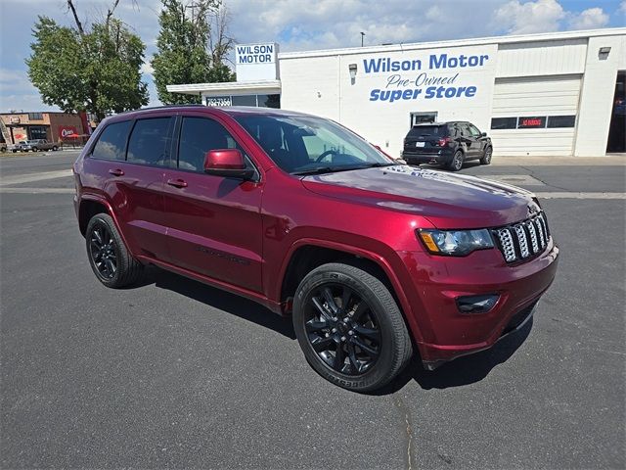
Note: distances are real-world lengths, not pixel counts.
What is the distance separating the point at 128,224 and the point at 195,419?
2.31m

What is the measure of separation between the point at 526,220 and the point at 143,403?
2645 millimetres

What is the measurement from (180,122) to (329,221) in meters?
1.93

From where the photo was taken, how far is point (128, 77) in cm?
3450

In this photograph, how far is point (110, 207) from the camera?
4.25 meters

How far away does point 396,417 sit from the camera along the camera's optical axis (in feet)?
7.99

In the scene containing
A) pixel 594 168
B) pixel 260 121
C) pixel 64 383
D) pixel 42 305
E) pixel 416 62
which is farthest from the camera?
pixel 416 62

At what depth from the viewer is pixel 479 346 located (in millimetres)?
2318

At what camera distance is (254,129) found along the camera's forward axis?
10.7 ft

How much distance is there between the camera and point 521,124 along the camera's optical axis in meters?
20.0

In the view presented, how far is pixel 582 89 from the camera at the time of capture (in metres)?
18.8

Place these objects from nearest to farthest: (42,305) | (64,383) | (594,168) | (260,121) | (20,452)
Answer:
(20,452) → (64,383) → (260,121) → (42,305) → (594,168)

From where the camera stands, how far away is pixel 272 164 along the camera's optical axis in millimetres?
2973

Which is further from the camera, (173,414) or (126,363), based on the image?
(126,363)

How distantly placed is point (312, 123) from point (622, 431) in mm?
3150

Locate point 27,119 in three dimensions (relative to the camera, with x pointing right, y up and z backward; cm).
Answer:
(-4501, 1814, -6525)

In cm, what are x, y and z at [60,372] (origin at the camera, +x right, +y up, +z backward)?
(-181, -98, -296)

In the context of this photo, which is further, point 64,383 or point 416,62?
point 416,62

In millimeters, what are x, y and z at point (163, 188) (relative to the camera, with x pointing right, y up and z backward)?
(-1293, 403, -3582)

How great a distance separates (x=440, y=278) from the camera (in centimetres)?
220

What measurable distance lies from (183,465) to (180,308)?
202cm

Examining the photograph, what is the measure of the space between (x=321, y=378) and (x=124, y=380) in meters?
1.35

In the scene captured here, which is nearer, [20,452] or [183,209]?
[20,452]
